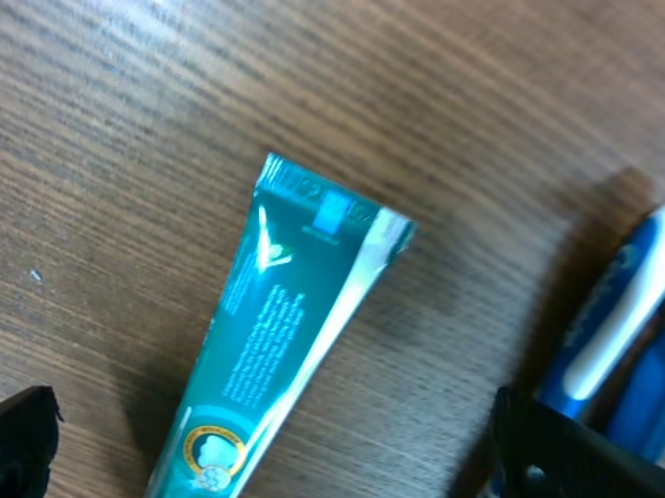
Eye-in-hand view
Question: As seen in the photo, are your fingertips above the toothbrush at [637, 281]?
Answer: no

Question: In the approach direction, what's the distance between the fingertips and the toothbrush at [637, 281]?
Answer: 0.9 cm

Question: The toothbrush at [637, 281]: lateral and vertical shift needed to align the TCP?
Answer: right by 7.5 cm, up by 2.6 cm

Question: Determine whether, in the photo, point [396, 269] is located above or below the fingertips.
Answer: above

